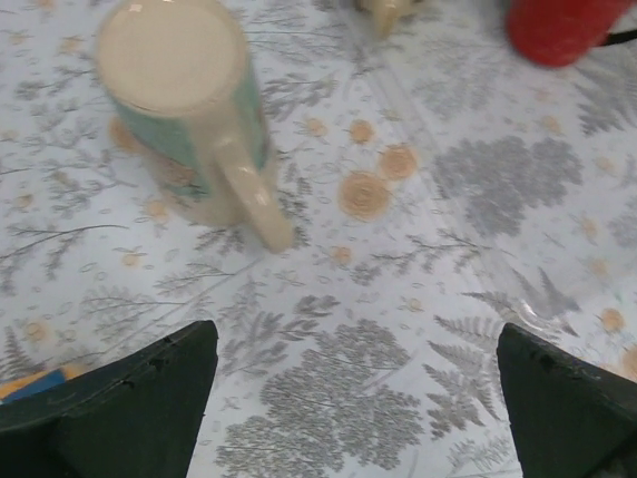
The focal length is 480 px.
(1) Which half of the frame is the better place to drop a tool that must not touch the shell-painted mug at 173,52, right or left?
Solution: right
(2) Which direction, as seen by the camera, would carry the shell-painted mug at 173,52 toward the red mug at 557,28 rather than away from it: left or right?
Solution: right
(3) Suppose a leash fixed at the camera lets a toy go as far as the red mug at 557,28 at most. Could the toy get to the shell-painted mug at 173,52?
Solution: yes
